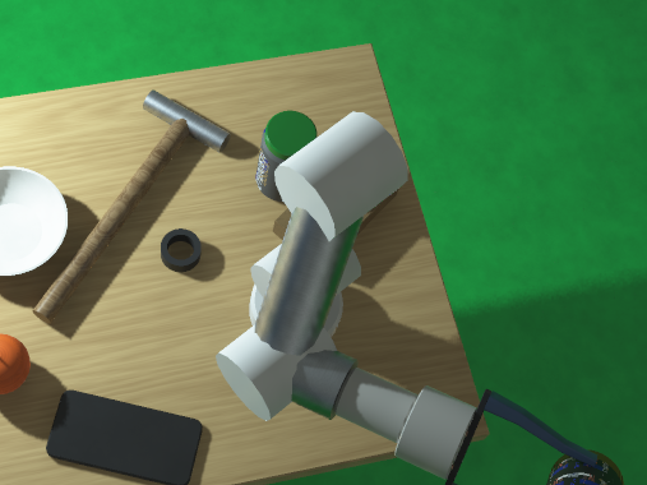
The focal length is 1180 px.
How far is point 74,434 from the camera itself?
126.7 centimetres

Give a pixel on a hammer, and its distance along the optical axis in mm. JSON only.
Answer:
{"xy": [132, 195], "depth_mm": 1373}

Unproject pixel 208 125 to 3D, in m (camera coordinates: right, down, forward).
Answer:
(-0.138, -0.141, 1.422)

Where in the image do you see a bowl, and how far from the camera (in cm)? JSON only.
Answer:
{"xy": [7, 221], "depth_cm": 136.3}

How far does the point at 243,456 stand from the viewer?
128.9cm

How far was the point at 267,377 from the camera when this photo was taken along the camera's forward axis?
3.525ft

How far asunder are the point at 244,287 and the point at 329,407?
320mm

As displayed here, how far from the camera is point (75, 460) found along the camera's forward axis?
1256mm

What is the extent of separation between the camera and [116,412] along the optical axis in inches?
50.50

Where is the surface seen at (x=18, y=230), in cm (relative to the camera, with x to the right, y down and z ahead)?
(-35.4, -1.4, 136.0)

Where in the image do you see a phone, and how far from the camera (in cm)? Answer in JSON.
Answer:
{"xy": [124, 438], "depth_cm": 127.2}

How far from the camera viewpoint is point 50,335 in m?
1.318

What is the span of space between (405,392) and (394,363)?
0.270 m

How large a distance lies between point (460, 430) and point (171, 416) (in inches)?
14.70

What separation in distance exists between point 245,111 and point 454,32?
0.986 meters

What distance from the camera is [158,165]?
1396 millimetres

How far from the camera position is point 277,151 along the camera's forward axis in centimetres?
131.6
